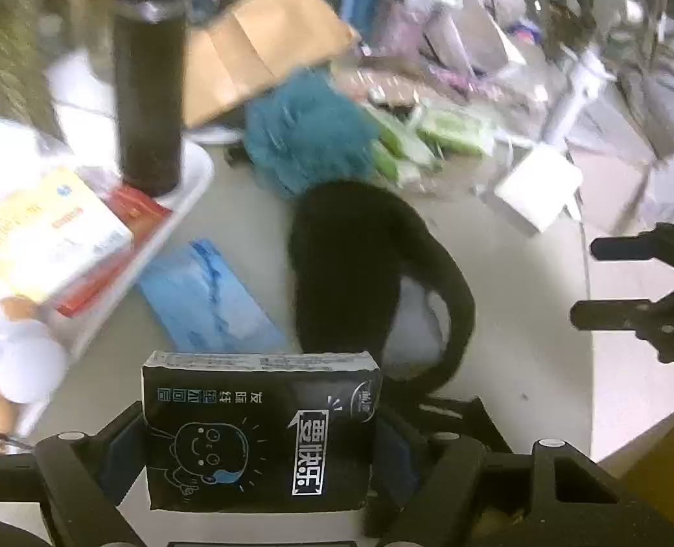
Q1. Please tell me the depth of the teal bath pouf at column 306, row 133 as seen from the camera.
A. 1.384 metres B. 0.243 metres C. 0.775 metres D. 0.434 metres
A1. D.

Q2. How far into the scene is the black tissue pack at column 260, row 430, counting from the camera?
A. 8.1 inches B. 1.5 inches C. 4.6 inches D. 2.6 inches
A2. C.

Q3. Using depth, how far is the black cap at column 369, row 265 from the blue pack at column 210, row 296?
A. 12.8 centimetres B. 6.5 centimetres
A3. A.

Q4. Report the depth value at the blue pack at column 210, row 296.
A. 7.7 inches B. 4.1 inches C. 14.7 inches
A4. C.

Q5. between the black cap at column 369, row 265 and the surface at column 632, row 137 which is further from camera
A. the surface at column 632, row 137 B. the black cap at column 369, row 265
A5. A.

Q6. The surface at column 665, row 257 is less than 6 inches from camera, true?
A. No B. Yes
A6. A.

